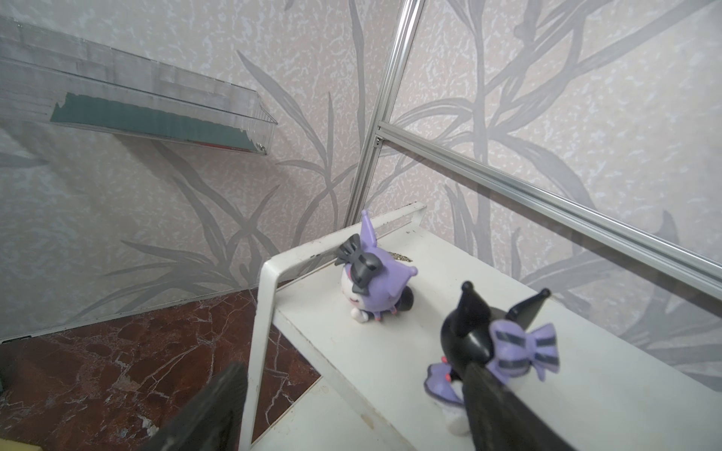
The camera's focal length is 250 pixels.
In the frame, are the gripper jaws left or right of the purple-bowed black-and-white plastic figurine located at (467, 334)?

Left.

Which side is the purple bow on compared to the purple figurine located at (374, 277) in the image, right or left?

Right.

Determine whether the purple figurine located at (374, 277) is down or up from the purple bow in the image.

Up.

